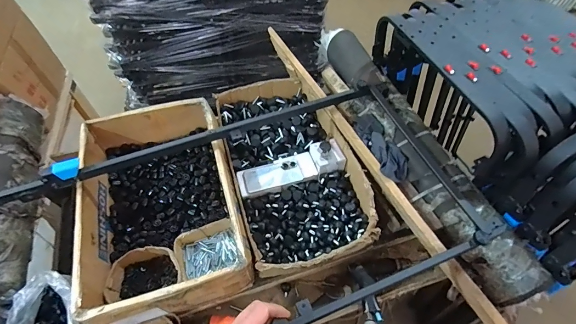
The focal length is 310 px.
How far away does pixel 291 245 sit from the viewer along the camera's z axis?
0.785m

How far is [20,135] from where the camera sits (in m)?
0.823

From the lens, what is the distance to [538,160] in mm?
620

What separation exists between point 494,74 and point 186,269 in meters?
0.840

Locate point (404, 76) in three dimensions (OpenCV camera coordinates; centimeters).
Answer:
(38.2, -28.1, 101.5)

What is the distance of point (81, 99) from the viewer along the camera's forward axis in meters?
1.319

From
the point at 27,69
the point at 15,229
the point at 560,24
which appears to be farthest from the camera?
the point at 27,69

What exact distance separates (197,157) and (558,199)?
2.870 ft

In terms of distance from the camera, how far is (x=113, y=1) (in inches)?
48.61

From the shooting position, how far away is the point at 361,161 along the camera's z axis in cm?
83.0

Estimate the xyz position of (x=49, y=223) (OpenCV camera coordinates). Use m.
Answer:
(-0.797, 0.206, 1.034)

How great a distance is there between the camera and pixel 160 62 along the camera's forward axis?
1507mm

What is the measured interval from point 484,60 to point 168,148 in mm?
771

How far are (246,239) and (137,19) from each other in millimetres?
1120

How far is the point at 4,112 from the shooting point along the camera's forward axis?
2.809 feet

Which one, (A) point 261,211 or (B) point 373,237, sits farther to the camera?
(A) point 261,211

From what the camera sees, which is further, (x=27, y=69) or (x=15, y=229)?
(x=27, y=69)

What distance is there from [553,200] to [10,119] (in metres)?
1.338

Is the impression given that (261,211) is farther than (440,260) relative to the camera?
Yes

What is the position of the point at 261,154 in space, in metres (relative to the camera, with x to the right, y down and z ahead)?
(-0.080, -0.025, 0.955)

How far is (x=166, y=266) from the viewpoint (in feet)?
2.529

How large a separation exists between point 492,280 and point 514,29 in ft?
2.003

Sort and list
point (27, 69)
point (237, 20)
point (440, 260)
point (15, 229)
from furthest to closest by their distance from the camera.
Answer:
point (237, 20) → point (27, 69) → point (15, 229) → point (440, 260)
